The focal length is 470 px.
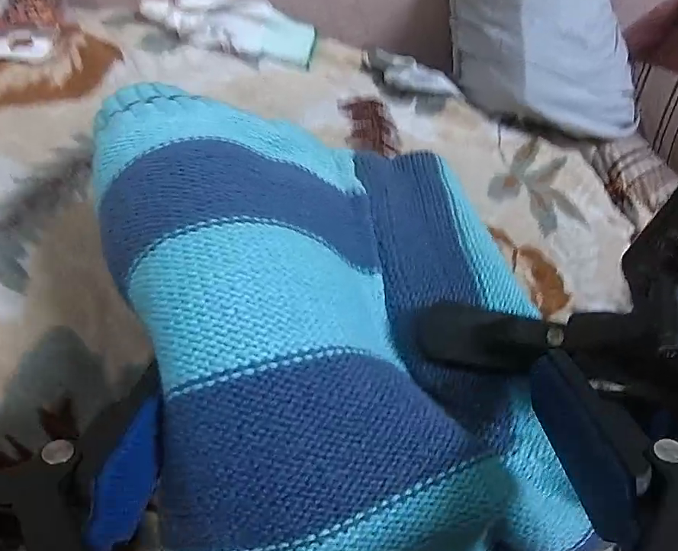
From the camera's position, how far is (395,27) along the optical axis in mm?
497

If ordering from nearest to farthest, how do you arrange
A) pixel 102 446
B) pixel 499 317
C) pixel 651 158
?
pixel 102 446 → pixel 499 317 → pixel 651 158

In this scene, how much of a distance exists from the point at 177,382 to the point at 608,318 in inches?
4.56

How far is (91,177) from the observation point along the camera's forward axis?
0.239 meters

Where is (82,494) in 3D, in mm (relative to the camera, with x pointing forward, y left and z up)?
(66, 44, -39)

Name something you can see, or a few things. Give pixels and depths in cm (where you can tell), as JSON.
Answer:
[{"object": "blue-striped knit garment", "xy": [300, 360]}, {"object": "greyish scrap", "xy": [410, 74], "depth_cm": 46.4}]

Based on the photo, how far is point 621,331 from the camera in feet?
0.372

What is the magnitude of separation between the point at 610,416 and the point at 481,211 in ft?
1.113

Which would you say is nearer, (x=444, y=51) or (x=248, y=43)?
(x=248, y=43)

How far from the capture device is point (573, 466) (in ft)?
0.281

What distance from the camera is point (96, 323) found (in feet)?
0.628

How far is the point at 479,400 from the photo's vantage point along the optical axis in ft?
0.443

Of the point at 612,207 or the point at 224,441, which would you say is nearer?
the point at 224,441

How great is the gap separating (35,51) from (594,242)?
57.1 centimetres

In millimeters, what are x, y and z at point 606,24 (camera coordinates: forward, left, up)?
(538, -398, 365)

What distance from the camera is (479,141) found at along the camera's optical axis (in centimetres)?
47.4

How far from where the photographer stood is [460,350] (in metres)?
0.136

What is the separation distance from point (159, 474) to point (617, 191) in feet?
2.194
